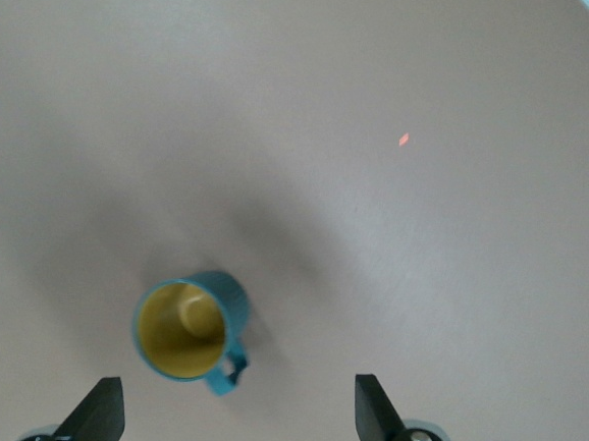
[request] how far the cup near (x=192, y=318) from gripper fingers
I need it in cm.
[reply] The fingertips are 24.8 cm from the cup near (x=192, y=318).
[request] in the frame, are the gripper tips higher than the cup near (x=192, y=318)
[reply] No.
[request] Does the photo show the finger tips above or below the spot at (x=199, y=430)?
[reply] In the photo, the finger tips are above the spot at (x=199, y=430).
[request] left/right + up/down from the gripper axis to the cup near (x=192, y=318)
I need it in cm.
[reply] To center the cup near (x=192, y=318) on the tool axis, the gripper moves 6.2 cm left and 4.9 cm down.
